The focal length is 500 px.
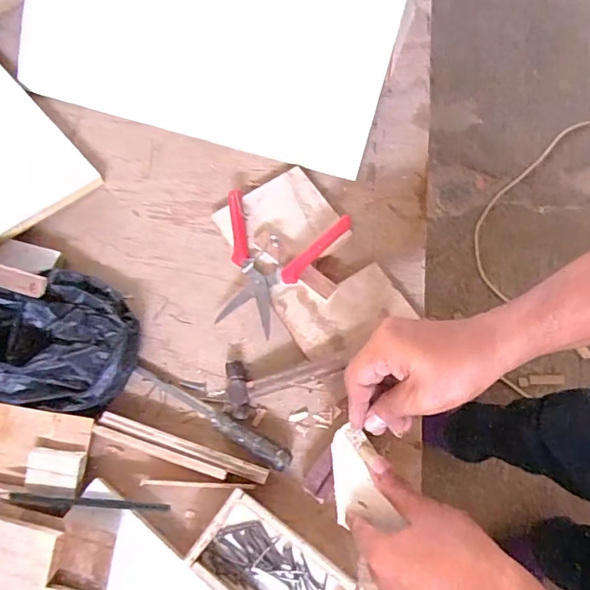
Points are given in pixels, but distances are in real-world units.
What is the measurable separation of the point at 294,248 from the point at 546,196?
3.502 feet

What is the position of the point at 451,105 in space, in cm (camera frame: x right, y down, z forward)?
(43.6, -52.9, 140.5)

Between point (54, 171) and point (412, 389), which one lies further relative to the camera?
point (54, 171)

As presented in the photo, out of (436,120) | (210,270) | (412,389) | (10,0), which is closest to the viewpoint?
(412,389)

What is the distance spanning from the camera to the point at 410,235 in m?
0.60

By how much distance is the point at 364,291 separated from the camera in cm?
56.1

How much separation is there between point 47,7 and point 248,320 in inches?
20.25

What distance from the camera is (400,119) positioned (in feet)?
2.16

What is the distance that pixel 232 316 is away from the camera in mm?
574

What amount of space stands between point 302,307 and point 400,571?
27.6 centimetres

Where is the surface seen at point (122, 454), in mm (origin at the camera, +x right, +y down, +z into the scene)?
(-179, 165, 523)

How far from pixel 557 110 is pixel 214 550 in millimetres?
1469

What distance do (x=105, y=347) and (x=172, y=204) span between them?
0.20 metres

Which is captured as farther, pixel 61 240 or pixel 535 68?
pixel 535 68

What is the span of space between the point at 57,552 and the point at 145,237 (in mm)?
345

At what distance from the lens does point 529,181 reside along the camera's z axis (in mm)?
1381

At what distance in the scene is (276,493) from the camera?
0.51 metres

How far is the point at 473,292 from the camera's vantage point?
125.2 centimetres

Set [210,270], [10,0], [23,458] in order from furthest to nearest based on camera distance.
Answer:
[10,0] > [210,270] > [23,458]

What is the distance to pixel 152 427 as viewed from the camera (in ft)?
1.74

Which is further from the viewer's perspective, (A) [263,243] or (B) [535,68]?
(B) [535,68]

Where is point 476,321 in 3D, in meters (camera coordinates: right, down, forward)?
(0.141, 0.021, 0.391)

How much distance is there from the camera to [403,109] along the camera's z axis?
664 millimetres
